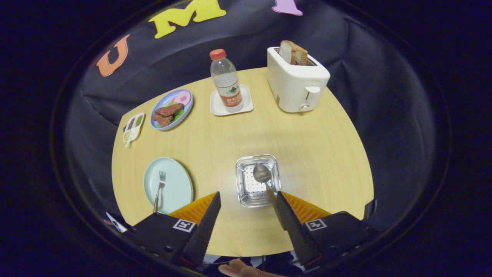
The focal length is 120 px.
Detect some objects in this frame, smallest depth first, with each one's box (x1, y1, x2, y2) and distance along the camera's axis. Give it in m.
plastic bottle: [209, 49, 243, 112]; 0.228 m
white toaster: [267, 47, 330, 113]; 0.247 m
metal spoon: [253, 164, 286, 230]; 0.267 m
square metal tray: [236, 154, 281, 207]; 0.272 m
light green plate: [143, 157, 194, 214]; 0.281 m
silver fork: [153, 171, 166, 213]; 0.304 m
brown cooked meat: [152, 114, 173, 127]; 0.358 m
brown cooked meat: [155, 103, 184, 117]; 0.372 m
white square plate: [210, 84, 253, 116]; 0.392 m
blue plate: [149, 89, 193, 130]; 0.426 m

